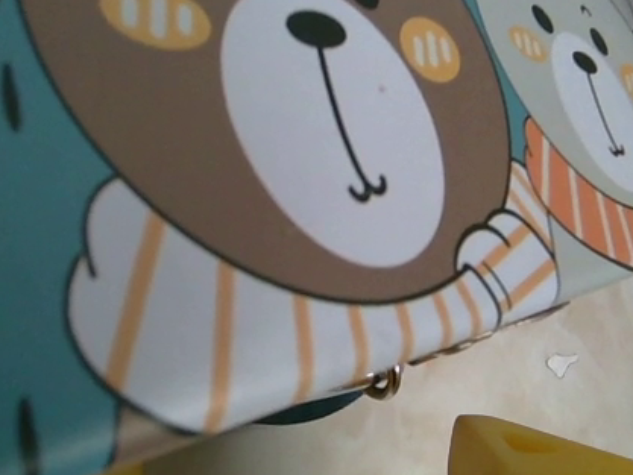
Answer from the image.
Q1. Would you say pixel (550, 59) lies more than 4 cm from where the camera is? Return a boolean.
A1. true

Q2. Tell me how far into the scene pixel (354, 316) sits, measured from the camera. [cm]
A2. Roughly 4.3 cm from the viewpoint.

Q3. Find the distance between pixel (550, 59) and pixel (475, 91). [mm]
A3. Around 19 mm, point to point.

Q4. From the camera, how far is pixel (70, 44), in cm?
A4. Approximately 3.6 cm.

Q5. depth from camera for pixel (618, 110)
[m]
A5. Its depth is about 0.081 m.

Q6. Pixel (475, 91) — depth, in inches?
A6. The camera is 2.4 in from pixel (475, 91).

